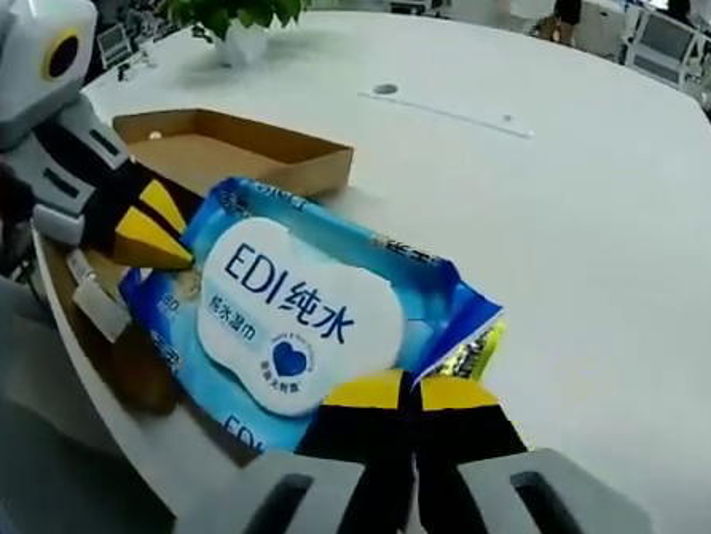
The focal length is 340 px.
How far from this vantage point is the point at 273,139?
38.0 centimetres

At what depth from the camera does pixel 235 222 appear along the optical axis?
0.575ft

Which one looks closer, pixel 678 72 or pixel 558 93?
pixel 558 93

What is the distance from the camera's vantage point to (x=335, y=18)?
3.028 ft

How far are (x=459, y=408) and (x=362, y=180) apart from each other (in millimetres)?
318

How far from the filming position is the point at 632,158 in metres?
0.35

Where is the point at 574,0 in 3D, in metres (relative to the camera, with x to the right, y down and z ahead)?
(1.571, -1.969, 1.501)

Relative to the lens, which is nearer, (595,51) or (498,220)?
(498,220)

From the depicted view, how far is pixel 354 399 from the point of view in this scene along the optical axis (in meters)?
0.09

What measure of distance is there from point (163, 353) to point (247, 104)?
1.691 ft

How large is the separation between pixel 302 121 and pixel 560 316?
430mm

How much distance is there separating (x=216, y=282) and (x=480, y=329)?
0.411 ft

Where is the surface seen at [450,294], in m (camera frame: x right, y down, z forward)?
(0.036, 0.011, 0.125)

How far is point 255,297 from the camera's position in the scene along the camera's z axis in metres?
0.15

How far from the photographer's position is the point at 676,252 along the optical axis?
0.811 ft

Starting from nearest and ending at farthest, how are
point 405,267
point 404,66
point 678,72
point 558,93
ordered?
point 405,267
point 558,93
point 404,66
point 678,72

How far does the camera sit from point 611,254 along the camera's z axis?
0.870 ft

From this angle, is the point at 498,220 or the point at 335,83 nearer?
the point at 498,220

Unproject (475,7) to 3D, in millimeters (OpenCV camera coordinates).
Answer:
(981, -2271, 2156)

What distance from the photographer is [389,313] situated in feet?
0.44

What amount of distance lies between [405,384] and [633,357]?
23.7cm

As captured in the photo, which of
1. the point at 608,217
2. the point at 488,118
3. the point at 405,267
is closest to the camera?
the point at 405,267

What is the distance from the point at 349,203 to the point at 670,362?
35.7 cm
